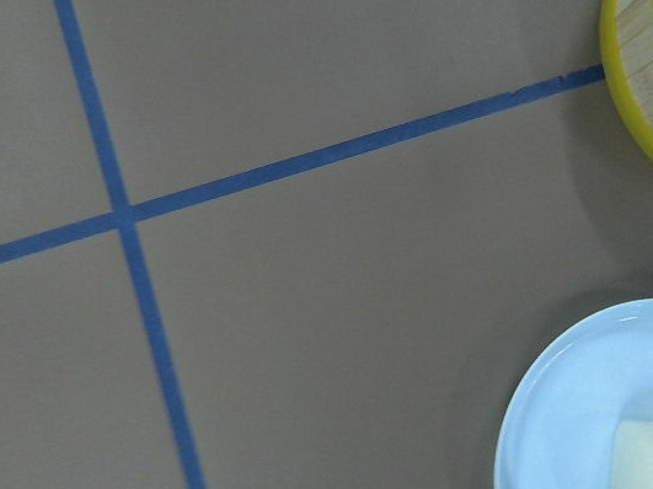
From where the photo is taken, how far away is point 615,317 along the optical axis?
1.022 feet

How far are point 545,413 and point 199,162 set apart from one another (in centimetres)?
24.2

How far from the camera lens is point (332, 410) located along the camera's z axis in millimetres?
321

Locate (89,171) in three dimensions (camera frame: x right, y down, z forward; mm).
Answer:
(-134, -41, 328)

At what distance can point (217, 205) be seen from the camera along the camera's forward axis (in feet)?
1.077

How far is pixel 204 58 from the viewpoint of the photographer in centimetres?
33.4

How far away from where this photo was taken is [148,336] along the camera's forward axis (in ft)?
1.059

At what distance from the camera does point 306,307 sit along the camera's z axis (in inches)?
12.80

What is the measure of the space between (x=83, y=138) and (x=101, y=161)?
0.056ft

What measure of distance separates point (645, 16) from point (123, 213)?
301 mm

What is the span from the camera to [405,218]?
0.329 metres

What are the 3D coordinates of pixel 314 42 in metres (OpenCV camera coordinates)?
(-0.007, -0.119, 0.336)

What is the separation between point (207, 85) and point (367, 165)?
0.339 ft

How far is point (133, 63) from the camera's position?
1.093 ft

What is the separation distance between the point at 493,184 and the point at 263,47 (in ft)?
0.515

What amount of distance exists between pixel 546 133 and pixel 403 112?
3.39 inches

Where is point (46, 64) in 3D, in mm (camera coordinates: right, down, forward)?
(-160, -103, 332)

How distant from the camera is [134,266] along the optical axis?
0.325 m
